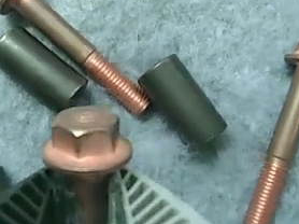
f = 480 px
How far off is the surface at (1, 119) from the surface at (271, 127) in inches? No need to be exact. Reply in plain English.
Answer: ~4in
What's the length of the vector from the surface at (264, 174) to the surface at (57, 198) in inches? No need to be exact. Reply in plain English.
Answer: Estimated: 4in.
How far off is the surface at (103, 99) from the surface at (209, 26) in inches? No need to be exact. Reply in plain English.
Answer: It comes to 2in.
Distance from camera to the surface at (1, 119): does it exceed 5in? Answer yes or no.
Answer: yes
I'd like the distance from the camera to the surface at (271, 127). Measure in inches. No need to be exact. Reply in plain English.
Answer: Approximately 8in.
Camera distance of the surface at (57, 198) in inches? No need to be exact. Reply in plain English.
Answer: The camera is 4in from the surface at (57, 198).
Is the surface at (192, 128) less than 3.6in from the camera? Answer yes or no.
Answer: no
